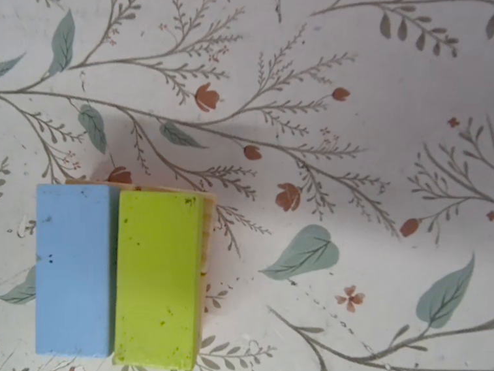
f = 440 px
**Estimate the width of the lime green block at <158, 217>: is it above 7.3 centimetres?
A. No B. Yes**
A.

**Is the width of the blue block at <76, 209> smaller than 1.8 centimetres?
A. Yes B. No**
B.

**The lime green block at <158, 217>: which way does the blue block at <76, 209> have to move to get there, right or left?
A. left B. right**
B.

